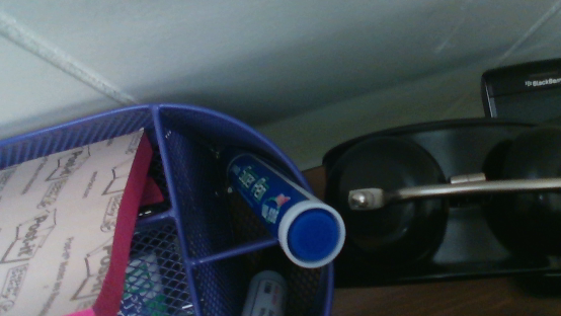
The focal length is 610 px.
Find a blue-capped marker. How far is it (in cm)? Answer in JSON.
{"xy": [307, 226], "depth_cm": 16.5}
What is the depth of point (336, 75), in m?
0.27
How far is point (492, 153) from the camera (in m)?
0.21
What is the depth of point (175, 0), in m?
0.15
